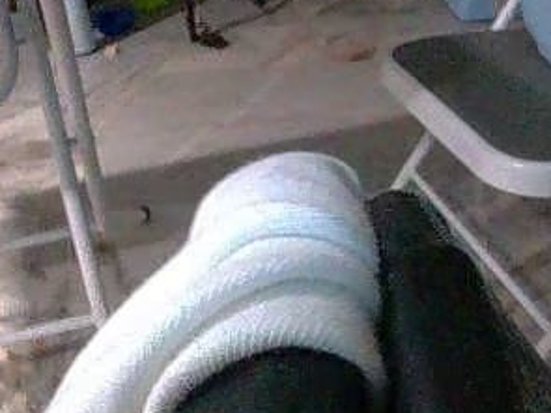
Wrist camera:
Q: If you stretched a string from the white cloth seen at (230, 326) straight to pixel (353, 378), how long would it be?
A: 0.4 in
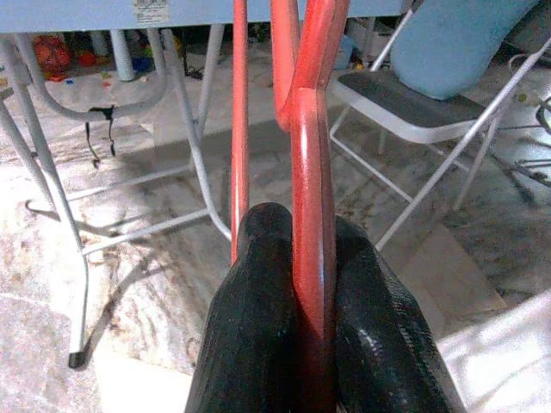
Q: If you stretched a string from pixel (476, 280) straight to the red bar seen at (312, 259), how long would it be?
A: 43.5 in
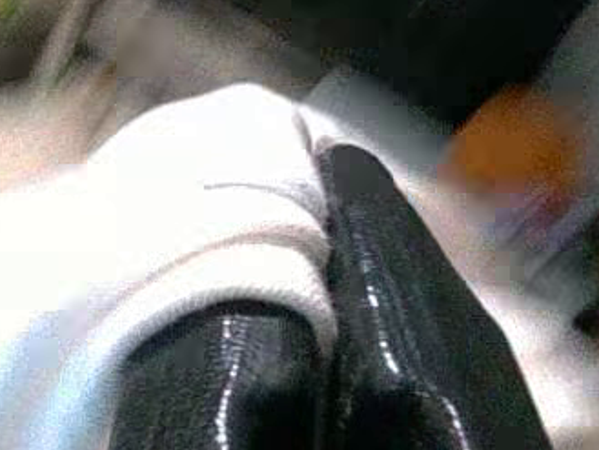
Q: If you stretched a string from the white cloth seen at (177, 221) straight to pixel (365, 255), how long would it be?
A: 0.7 in
